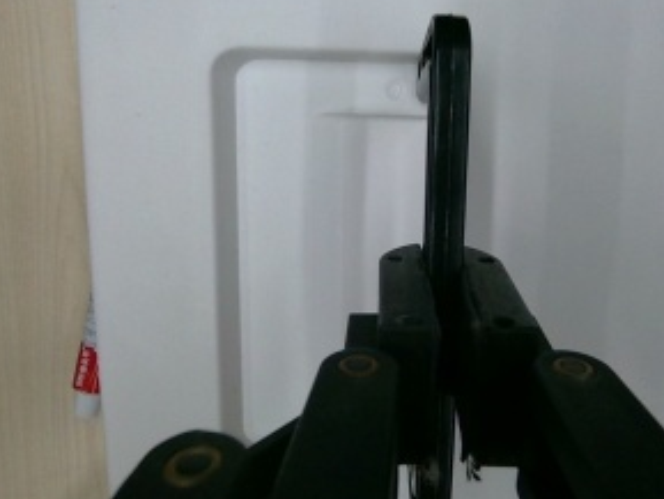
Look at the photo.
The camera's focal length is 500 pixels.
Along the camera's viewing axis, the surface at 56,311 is 33 centimeters out.
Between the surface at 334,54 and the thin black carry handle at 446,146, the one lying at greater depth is the surface at 334,54.
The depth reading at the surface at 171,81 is 16 centimeters.
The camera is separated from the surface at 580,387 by 6 centimeters.
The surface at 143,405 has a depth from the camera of 19 centimeters.
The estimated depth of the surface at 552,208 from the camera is 16 centimeters.
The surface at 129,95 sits 17 centimeters from the camera.
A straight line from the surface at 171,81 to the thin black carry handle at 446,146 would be 11 centimeters long.
